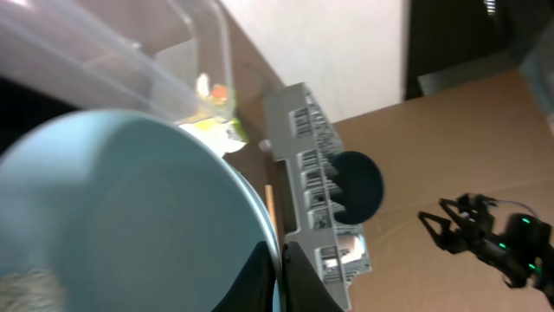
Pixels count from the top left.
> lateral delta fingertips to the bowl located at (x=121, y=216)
7.4 cm left
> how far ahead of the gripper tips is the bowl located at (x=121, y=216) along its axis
3.5 cm
